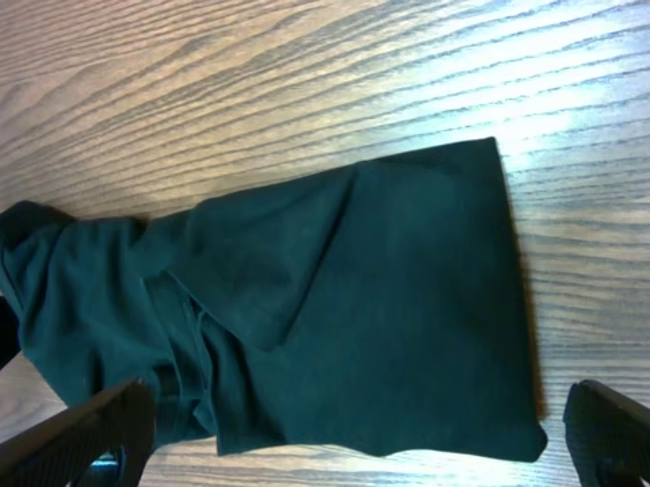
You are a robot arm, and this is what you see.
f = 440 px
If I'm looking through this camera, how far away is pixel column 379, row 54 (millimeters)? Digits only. 237
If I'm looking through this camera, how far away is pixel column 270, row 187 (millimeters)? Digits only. 275
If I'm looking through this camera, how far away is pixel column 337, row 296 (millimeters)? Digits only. 242
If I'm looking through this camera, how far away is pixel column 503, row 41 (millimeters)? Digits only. 210
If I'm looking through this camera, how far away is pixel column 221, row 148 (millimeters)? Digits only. 294
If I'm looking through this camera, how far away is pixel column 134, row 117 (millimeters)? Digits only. 321
